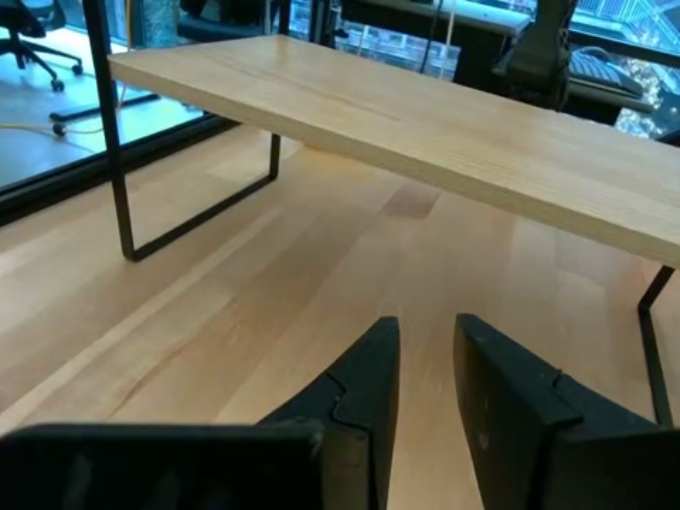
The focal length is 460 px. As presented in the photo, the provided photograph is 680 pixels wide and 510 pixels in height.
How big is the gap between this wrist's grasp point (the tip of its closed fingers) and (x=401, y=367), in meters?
0.200

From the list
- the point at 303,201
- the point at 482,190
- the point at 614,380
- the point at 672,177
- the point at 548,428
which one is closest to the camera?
the point at 548,428

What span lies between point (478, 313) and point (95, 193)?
1.158 ft

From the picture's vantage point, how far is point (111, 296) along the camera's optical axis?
32.1cm

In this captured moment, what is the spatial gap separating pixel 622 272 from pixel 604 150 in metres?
0.216

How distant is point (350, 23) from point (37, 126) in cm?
115.8

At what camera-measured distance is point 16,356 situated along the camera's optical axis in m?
0.270

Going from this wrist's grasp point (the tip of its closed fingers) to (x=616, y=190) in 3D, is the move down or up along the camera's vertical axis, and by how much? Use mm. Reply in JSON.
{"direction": "up", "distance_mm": 54}

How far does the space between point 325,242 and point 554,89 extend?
429 mm

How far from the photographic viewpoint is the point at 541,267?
435 mm

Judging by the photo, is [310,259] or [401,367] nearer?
[401,367]

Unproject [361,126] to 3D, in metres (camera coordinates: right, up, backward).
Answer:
(0.012, 0.069, -0.246)

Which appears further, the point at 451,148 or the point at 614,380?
the point at 614,380

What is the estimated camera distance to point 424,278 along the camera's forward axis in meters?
0.390

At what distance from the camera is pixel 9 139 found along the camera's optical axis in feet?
4.859

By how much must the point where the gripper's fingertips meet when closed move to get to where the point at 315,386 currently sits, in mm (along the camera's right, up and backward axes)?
(-24, 0, 38)

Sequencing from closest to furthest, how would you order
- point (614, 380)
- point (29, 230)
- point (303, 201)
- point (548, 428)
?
point (548, 428)
point (614, 380)
point (29, 230)
point (303, 201)

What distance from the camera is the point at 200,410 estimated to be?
0.254 m

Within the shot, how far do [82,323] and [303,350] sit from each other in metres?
0.137

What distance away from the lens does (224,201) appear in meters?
0.439

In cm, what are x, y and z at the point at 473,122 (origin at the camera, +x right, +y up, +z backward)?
(8.7, 8.6, -29.2)

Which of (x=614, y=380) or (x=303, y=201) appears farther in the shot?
(x=303, y=201)

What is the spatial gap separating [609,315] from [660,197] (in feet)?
0.608

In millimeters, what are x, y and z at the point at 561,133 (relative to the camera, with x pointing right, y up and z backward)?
(153, 84, -304)

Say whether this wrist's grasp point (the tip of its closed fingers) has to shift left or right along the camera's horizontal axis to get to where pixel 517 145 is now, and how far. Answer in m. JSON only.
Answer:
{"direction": "right", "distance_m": 0.086}

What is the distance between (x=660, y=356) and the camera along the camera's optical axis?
0.345 meters

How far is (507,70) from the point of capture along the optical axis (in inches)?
25.07
